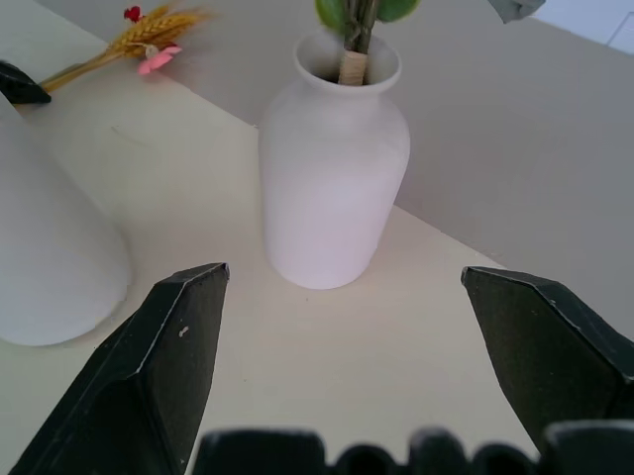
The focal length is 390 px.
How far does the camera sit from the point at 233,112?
0.358m

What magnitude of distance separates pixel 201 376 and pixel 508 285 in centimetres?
6.7

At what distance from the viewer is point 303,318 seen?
0.252 metres

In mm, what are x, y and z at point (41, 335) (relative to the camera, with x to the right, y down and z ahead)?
(-148, 54, 210)

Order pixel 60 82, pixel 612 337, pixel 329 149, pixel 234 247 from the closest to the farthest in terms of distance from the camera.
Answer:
pixel 612 337
pixel 329 149
pixel 234 247
pixel 60 82

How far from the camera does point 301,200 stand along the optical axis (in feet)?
0.656

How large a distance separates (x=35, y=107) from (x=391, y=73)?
1.054ft

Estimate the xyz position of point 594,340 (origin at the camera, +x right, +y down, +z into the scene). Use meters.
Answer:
(0.045, 0.017, 0.062)

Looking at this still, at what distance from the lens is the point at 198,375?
0.078 meters

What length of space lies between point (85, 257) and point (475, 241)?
276 millimetres

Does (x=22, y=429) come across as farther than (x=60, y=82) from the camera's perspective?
No

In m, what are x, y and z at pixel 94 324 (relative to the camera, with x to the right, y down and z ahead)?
(-0.124, 0.050, 0.221)

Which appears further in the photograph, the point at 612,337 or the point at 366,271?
the point at 366,271

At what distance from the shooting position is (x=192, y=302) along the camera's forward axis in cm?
7.6

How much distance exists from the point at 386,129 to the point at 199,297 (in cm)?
13.0

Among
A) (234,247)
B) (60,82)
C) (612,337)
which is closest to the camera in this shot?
(612,337)

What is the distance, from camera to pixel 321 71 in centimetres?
17.9

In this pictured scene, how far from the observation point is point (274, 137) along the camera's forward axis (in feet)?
0.629

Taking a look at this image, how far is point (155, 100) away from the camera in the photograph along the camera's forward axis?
0.356 m

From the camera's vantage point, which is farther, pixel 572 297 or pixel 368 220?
pixel 368 220

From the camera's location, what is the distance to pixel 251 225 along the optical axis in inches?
11.32

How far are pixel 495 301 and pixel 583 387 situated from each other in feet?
0.088

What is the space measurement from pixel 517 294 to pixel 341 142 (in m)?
0.114
